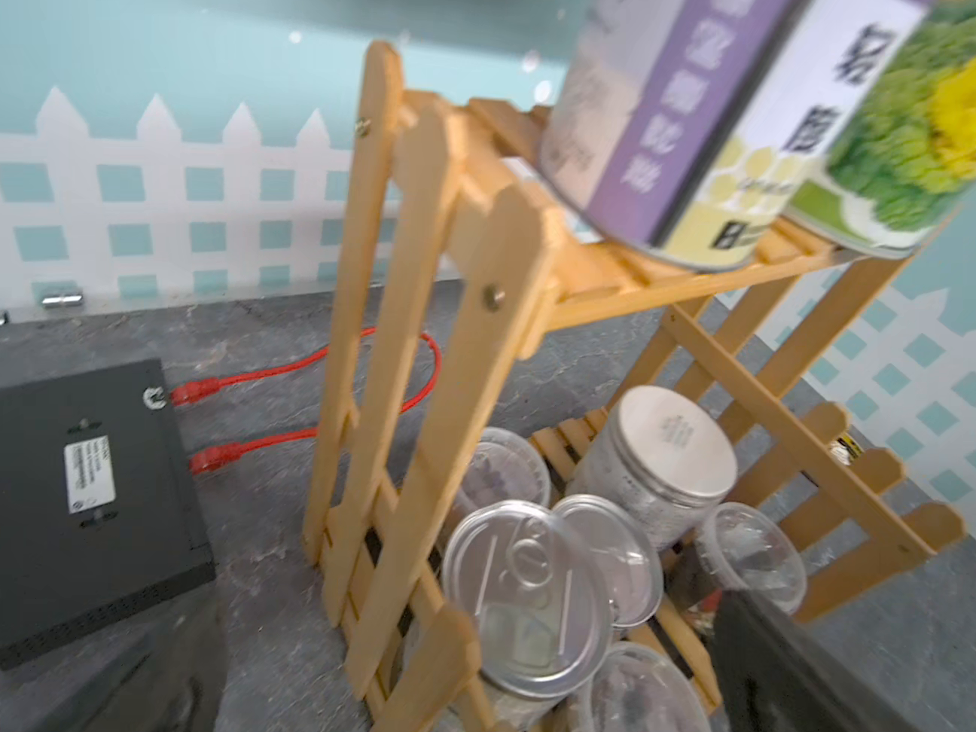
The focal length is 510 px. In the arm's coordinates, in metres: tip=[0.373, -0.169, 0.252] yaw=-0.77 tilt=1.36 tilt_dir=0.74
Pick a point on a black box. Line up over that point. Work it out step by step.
Black box: pixel (98, 547)
Spot straight below the gripper: below the picture
Offset right in the picture ≈ -0.155 m
Offset up in the picture ≈ 0.105 m
Picture right, in the arm's axes = (cos(yaw), sin(yaw)) = (cos(-0.77), sin(-0.77)) = (0.718, -0.696)
Picture up, in the arm's axes = (-sin(yaw), cos(yaw)) = (0.696, 0.718)
Move = offset right · picture right + offset up · picture up = -0.155 · (0.718, -0.696) + 0.105 · (0.696, 0.718) = (-0.038, 0.183) m
New position = tip + move = (0.373, -0.169) + (-0.038, 0.183) = (0.335, 0.014) m
Distance to move = √((-0.038)² + 0.183²) = 0.187 m
Lined up to begin with (within 0.02 m)? 0.187 ≥ 0.02, so no
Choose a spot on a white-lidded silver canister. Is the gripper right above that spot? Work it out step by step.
White-lidded silver canister: pixel (520, 572)
Spot straight below the gripper: below the picture
Offset right in the picture ≈ 0.052 m
Offset up in the picture ≈ 0.067 m
Picture right, in the arm's axes = (cos(yaw), sin(yaw)) = (cos(-0.77), sin(-0.77)) = (0.718, -0.696)
Picture up, in the arm's axes = (-sin(yaw), cos(yaw)) = (0.696, 0.718)
Move = offset right · picture right + offset up · picture up = 0.052 · (0.718, -0.696) + 0.067 · (0.696, 0.718) = (0.084, 0.012) m
New position = tip + move = (0.373, -0.169) + (0.084, 0.012) = (0.457, -0.157) m
Distance to move = √(0.084² + 0.012²) = 0.085 m
Lined up (within 0.02 m)? 0.085 ≥ 0.02, so no
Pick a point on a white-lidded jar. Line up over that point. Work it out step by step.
White-lidded jar: pixel (660, 462)
Spot straight below the gripper: below the picture
Offset right in the picture ≈ 0.157 m
Offset up in the picture ≈ 0.153 m
Picture right, in the arm's axes = (cos(yaw), sin(yaw)) = (cos(-0.77), sin(-0.77)) = (0.718, -0.696)
Picture up, in the arm's axes = (-sin(yaw), cos(yaw)) = (0.696, 0.718)
Move = offset right · picture right + offset up · picture up = 0.157 · (0.718, -0.696) + 0.153 · (0.696, 0.718) = (0.219, 0.001) m
New position = tip + move = (0.373, -0.169) + (0.219, 0.001) = (0.592, -0.168) m
Distance to move = √(0.219² + 0.001²) = 0.219 m
Lined up to begin with (within 0.02 m)? 0.219 ≥ 0.02, so no
